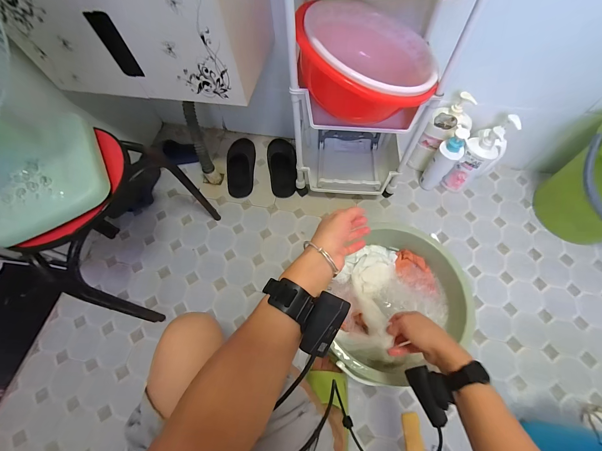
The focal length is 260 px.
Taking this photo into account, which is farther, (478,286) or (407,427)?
(478,286)

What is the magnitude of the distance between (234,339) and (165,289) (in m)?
0.658

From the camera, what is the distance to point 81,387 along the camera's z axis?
73.1 centimetres

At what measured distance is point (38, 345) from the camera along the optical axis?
77.8cm

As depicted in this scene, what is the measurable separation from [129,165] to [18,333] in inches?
27.38

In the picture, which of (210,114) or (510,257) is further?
(210,114)

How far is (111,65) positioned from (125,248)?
0.562 meters

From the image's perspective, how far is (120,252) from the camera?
2.975 feet

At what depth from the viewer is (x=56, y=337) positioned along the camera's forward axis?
0.778 metres

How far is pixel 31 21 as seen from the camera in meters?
0.551

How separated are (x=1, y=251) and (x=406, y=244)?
1.232 meters

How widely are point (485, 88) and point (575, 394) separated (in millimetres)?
1016

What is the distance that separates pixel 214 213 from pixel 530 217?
108.3 cm

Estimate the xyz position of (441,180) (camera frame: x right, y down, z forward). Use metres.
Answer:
(0.482, -0.156, 0.908)

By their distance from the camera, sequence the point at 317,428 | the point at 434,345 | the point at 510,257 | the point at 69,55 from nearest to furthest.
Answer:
the point at 317,428 → the point at 434,345 → the point at 69,55 → the point at 510,257

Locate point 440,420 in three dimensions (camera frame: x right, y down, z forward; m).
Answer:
(0.182, 0.255, 0.346)

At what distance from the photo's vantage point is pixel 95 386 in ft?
2.404

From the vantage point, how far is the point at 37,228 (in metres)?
0.460

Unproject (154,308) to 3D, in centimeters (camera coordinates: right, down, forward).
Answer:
(-45.9, 26.0, 82.9)

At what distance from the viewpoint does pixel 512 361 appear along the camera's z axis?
735mm

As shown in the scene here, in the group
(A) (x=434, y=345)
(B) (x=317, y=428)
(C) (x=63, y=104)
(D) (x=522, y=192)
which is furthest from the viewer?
(D) (x=522, y=192)

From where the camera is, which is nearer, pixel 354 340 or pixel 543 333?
pixel 354 340

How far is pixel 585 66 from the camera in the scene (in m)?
0.832
